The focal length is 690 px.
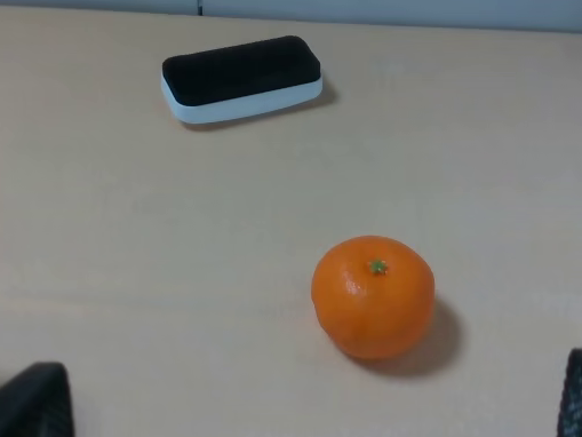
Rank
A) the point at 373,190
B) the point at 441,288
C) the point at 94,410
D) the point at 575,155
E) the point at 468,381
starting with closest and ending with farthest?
1. the point at 94,410
2. the point at 468,381
3. the point at 441,288
4. the point at 373,190
5. the point at 575,155

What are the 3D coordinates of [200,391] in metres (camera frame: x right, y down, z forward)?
(-0.053, 0.102, 0.409)

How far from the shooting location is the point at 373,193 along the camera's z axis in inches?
20.80

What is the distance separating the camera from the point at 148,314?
17.38 inches

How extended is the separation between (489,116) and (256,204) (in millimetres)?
229

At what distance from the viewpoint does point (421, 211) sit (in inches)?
20.47

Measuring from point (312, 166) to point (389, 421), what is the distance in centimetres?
21.3

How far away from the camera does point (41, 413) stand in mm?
107

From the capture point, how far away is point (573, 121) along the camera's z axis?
1.984 ft

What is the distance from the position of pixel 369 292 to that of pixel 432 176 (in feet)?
0.58

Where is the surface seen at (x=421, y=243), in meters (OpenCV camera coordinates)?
(0.094, 0.018, 0.500)

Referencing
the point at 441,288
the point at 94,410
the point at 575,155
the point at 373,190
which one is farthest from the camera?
the point at 575,155

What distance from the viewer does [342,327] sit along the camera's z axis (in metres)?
0.41

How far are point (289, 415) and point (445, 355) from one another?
0.11 m

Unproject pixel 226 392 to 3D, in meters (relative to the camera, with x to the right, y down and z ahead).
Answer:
(-0.038, 0.103, 0.410)

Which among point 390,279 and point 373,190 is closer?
point 390,279

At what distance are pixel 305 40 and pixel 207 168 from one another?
192mm

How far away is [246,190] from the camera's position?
1.703ft

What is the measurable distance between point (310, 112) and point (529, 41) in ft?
0.82

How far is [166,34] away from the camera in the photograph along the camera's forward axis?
0.64 m

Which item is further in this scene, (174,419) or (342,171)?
(342,171)

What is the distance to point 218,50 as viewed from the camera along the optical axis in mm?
580

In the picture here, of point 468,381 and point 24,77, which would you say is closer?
point 468,381
